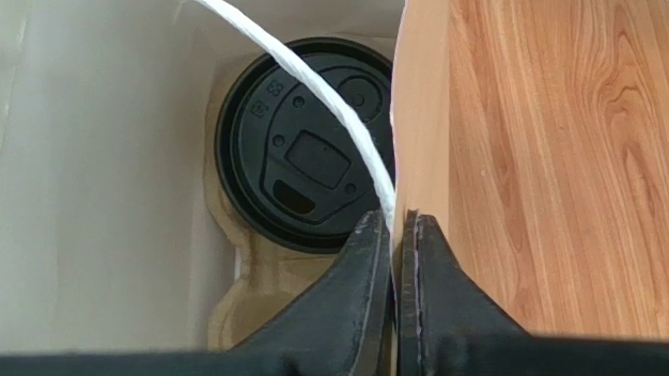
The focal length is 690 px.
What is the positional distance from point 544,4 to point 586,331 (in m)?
0.219

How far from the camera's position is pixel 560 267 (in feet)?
1.384

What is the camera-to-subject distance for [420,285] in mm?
101

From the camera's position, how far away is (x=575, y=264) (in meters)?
0.424

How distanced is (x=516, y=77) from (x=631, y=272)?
0.146m

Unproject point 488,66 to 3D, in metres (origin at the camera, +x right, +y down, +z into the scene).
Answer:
(0.102, -0.080, 0.442)

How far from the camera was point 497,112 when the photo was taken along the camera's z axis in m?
0.436

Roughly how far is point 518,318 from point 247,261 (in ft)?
0.540

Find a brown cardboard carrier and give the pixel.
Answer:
(258,308)

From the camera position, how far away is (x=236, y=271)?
0.399m

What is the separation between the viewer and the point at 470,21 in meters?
0.445

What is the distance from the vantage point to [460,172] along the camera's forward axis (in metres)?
0.423

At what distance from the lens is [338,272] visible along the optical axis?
0.356ft

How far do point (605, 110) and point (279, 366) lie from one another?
45.5cm

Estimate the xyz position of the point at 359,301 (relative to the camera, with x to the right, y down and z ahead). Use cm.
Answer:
(0.4, 1.6, 9.6)

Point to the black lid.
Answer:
(300,144)
